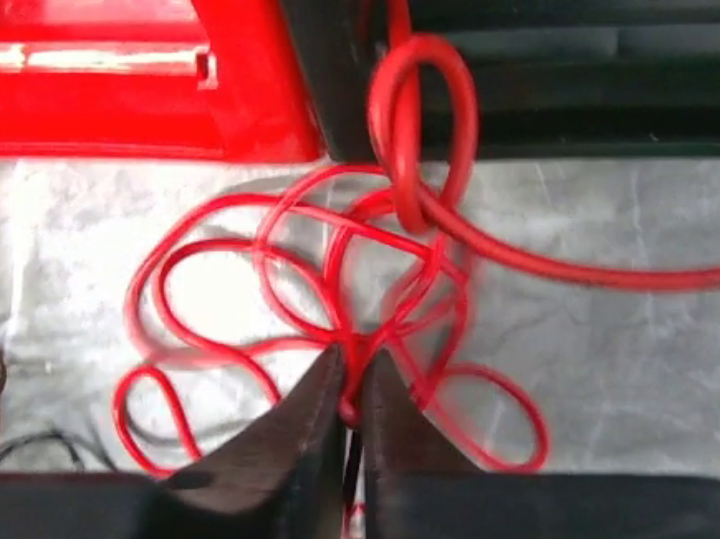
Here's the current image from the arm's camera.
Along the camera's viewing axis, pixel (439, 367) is 15.7 cm out.
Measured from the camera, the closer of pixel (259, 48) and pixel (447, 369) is pixel (259, 48).
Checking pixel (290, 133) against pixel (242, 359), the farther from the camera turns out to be pixel (242, 359).
